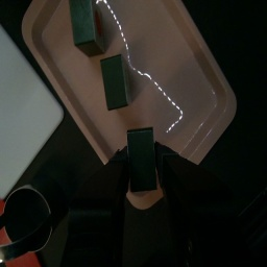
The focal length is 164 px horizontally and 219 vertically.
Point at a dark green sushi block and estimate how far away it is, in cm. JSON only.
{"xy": [140, 146], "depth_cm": 12.3}
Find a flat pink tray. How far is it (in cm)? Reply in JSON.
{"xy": [198, 73], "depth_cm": 18.5}
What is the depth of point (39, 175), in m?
0.20
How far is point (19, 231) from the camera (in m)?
0.19
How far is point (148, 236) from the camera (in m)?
0.20
